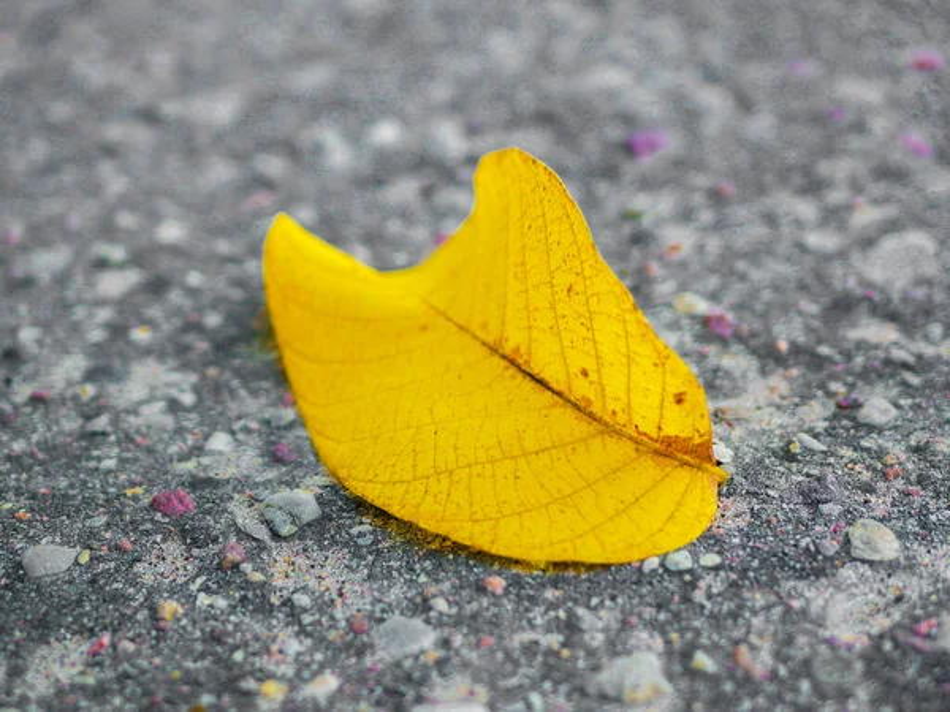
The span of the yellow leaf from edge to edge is 0.042 metres.
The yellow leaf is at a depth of 0.182 metres.
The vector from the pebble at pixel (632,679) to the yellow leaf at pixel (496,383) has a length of 0.040 metres.
